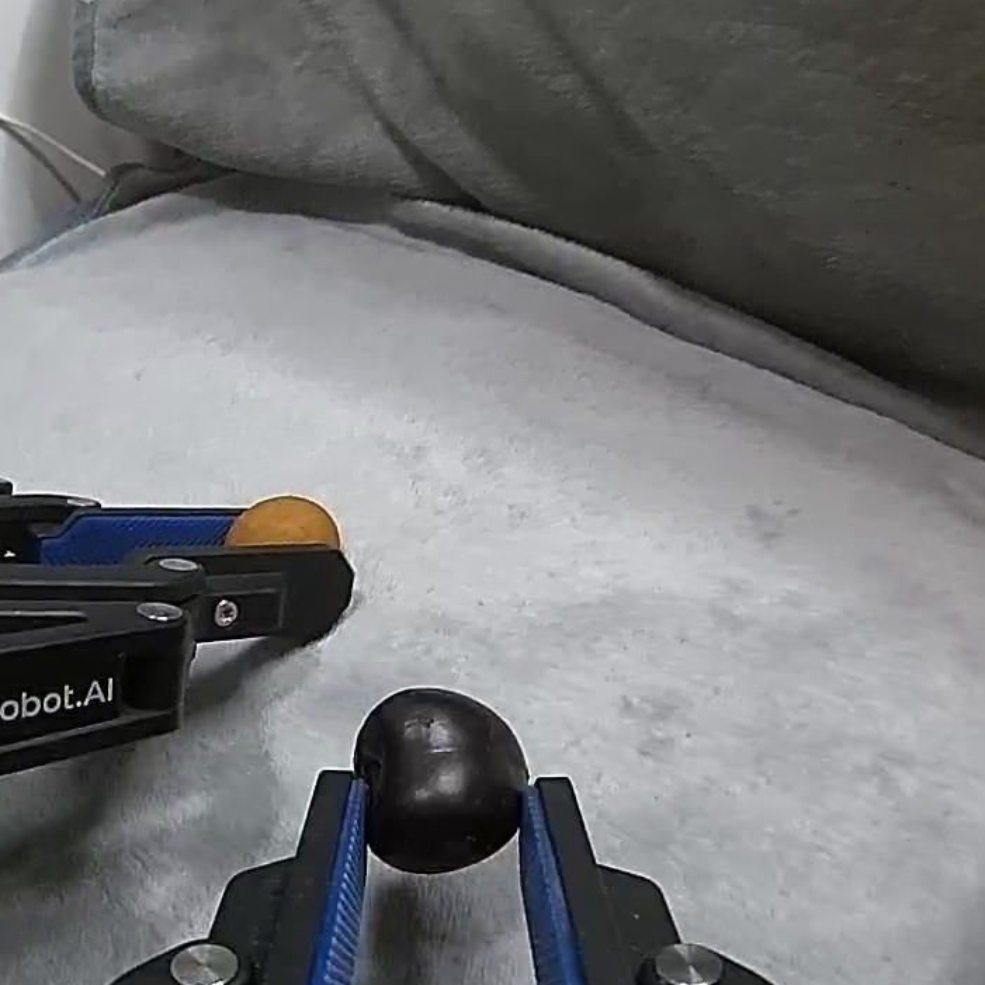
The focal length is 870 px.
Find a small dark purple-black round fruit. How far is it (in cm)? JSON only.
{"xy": [439, 758], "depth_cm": 11.8}
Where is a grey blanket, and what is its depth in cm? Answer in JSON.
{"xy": [961, 47], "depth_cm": 13.7}
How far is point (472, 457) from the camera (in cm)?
22.2
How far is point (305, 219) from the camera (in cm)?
33.1
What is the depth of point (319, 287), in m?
0.291
